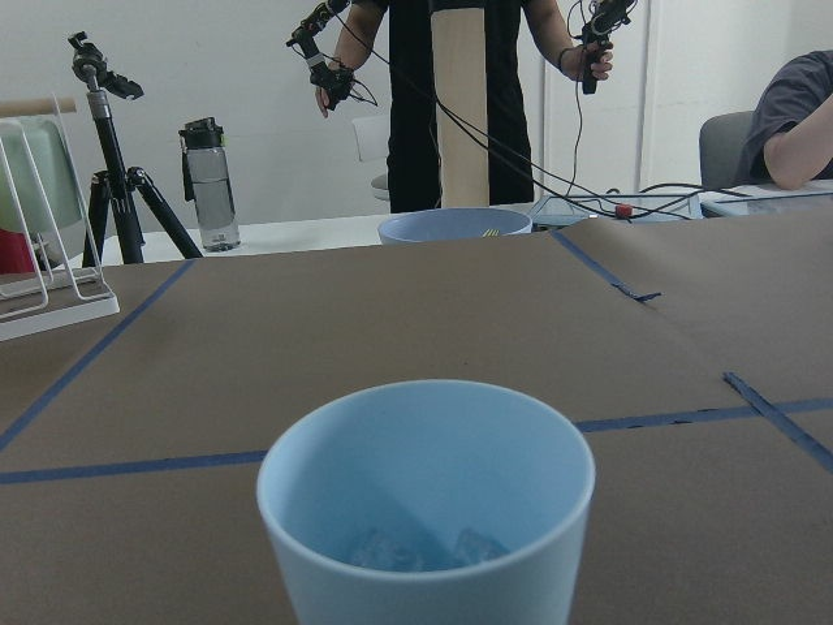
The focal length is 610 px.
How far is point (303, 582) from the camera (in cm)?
12.5
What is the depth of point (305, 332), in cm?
44.7
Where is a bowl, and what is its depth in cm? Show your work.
Position in the image: (437, 224)
Edge pixels: (377, 229), (528, 217)
Span in the image = sqrt((528 - 377)^2 + (229 - 217)^2) = 151 px
Physical span ≈ 19.8 cm
Depth = focal length * physical span / span in the image = 610 * 19.8 / 151 = 80.0 cm
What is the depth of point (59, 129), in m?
0.505
